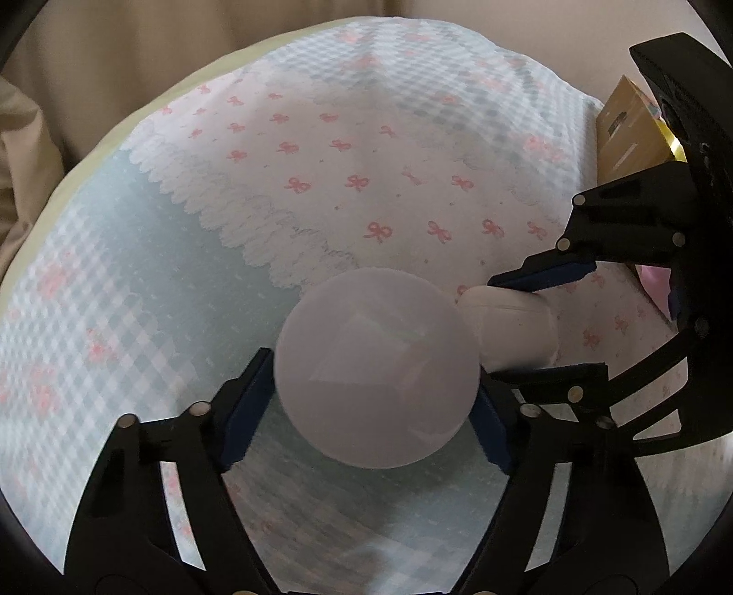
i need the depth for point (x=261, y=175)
6.2 inches
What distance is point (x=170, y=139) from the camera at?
6.6 inches
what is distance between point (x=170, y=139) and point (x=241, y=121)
2.6 inches
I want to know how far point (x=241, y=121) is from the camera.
7.1 inches
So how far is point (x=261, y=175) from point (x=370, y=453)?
6.2 inches
